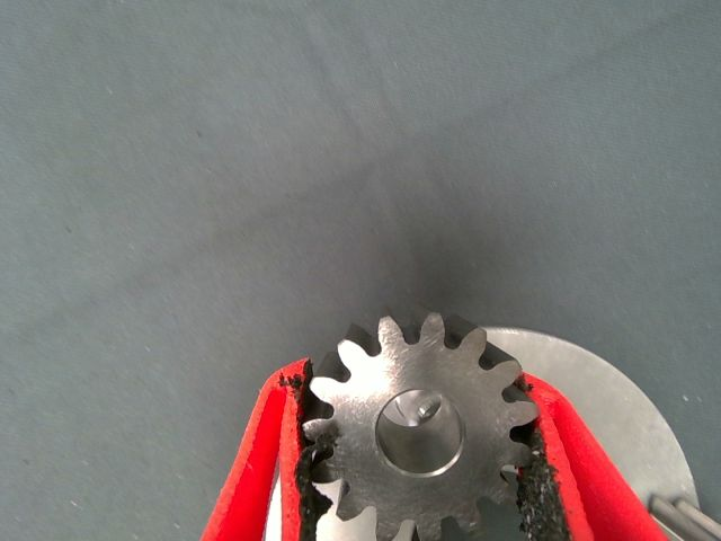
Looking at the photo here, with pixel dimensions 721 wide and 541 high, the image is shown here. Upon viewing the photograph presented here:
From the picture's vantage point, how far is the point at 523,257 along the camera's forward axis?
146 millimetres

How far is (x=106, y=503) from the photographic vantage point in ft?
0.446

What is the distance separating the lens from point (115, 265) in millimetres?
135

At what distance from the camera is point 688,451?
0.150 meters

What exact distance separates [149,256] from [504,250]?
11.3cm

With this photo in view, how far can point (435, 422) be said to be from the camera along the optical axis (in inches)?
3.47

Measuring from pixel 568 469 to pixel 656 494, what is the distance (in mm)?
104

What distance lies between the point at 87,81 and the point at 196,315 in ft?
0.261

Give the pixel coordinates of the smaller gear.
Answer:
(417, 435)

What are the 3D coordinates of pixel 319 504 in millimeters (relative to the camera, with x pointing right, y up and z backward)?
(-8, -39, -76)

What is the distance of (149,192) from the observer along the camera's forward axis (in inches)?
5.35

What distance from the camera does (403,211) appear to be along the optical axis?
0.142 metres

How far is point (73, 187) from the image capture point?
0.134 m

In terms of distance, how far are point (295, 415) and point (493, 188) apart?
10.1 centimetres

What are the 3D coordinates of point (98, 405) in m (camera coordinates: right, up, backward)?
(-0.084, -0.040, -0.135)
